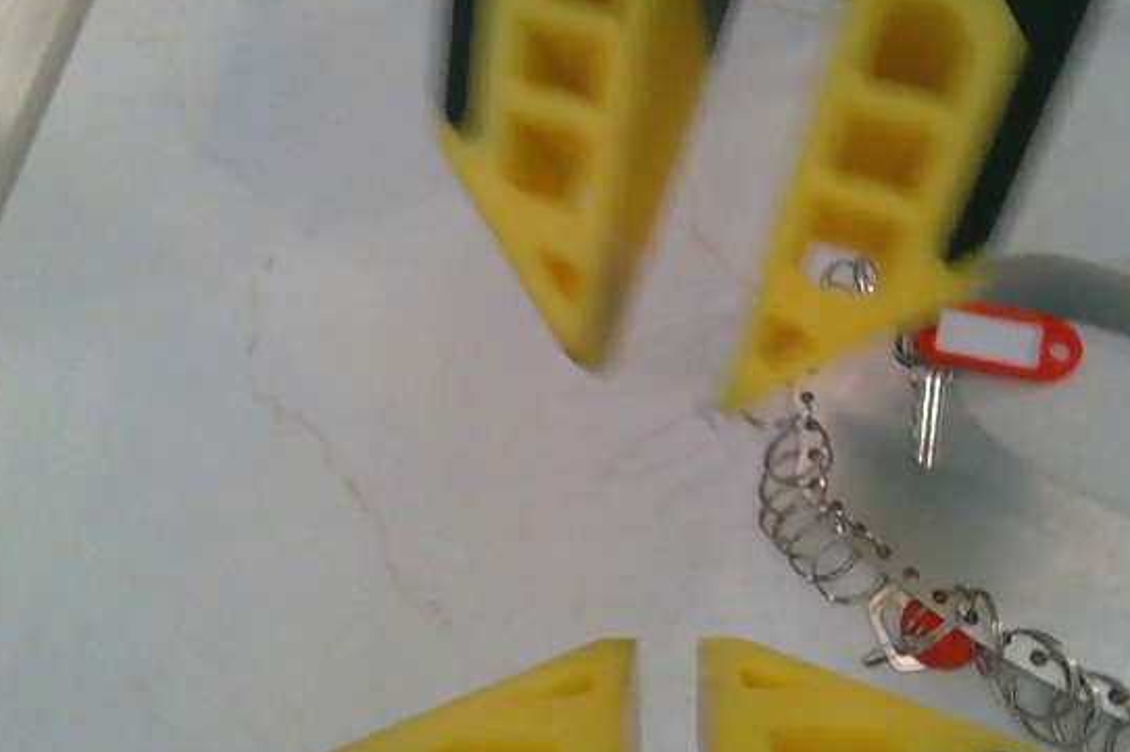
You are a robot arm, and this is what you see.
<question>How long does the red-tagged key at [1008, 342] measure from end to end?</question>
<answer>Looks like 4.5 cm.</answer>
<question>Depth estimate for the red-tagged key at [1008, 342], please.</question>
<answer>Its depth is about 25.0 cm.</answer>
